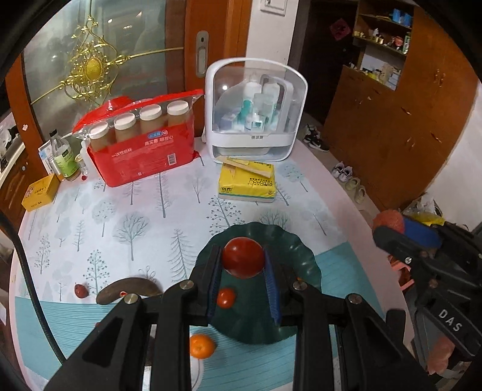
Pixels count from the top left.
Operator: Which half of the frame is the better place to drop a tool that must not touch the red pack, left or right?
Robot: right
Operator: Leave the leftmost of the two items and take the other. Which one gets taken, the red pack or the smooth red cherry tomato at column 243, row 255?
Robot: the smooth red cherry tomato
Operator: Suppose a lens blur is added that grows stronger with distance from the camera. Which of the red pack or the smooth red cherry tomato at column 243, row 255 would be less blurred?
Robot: the smooth red cherry tomato
